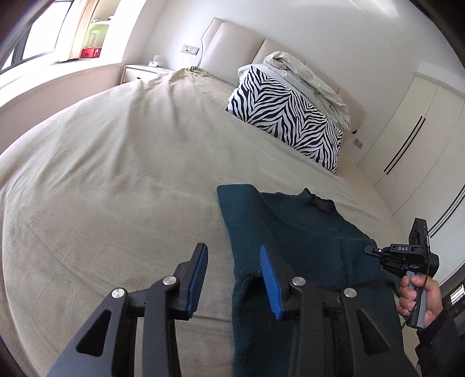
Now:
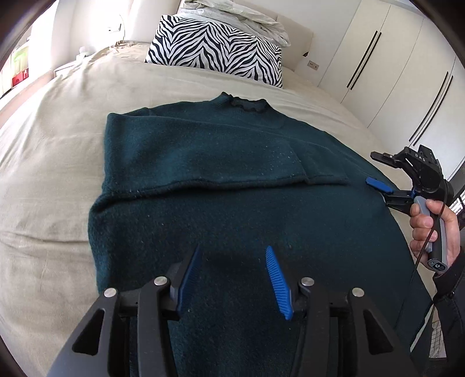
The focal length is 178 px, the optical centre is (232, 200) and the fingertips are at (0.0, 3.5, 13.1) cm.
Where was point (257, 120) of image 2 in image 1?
[326, 223]
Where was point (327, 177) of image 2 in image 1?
[359, 280]
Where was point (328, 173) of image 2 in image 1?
[360, 277]
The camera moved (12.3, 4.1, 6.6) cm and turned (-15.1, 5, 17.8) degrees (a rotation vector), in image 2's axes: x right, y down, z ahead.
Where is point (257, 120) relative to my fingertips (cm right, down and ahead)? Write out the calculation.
In image 1: (326, 223)
Lens distortion: too large to triangulate
Estimated depth ≈ 30.5 cm
Right of the camera ≈ 4.6 cm
Down from the camera ≈ -14.9 cm
Offset = (right, down, depth) - fingertips = (4.6, -14.9, 30.5) - (0.0, 3.5, 13.1) = (4.6, -18.4, 17.4) cm
Would the fingertips close on that exact spot? no
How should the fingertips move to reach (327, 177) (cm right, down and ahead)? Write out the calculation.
In image 1: (359, 280)
Lens distortion: too large to triangulate
Estimated depth ≈ 24.5 cm
Right of the camera ≈ 14.6 cm
Down from the camera ≈ -3.5 cm
Offset = (right, down, depth) - fingertips = (14.6, -3.5, 24.5) - (0.0, 3.5, 13.1) = (14.6, -7.0, 11.4) cm
Would the fingertips close on that exact spot? no
